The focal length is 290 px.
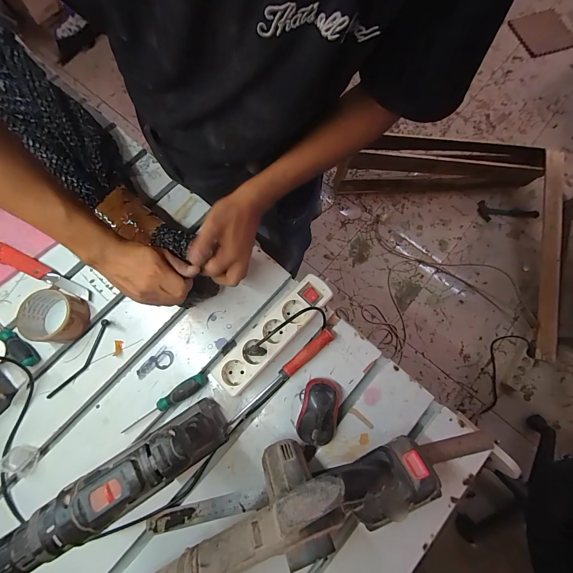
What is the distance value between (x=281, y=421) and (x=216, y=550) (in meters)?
0.170

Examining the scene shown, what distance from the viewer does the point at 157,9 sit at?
9.10 inches

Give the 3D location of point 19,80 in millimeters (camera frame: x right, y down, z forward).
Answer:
(-509, -392, 549)

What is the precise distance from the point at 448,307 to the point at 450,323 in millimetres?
73

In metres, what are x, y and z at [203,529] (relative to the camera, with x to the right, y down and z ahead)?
(-0.121, 0.355, 0.421)

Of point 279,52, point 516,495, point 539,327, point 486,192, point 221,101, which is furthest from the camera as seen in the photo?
point 486,192

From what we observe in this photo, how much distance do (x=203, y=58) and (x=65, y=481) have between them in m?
0.596

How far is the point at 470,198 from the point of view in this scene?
143.2 cm

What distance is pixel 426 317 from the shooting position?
51.42 inches

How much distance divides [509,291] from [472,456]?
3.788ft

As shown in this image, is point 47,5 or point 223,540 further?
point 47,5

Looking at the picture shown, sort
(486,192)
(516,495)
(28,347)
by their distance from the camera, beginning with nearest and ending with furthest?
(28,347)
(516,495)
(486,192)

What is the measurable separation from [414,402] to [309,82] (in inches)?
17.93

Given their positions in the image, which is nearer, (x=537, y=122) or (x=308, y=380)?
(x=308, y=380)

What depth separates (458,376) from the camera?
1.230 m

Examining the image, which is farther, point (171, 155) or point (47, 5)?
point (47, 5)

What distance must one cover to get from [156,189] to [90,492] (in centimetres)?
50.2

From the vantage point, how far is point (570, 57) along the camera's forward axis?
1.609m

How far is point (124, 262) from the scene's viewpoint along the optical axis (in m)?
0.377

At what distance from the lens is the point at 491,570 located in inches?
41.26

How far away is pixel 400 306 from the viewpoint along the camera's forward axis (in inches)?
51.56

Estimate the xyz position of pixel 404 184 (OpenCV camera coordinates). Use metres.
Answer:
(0.604, -0.519, 1.472)

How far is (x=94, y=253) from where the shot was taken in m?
0.373
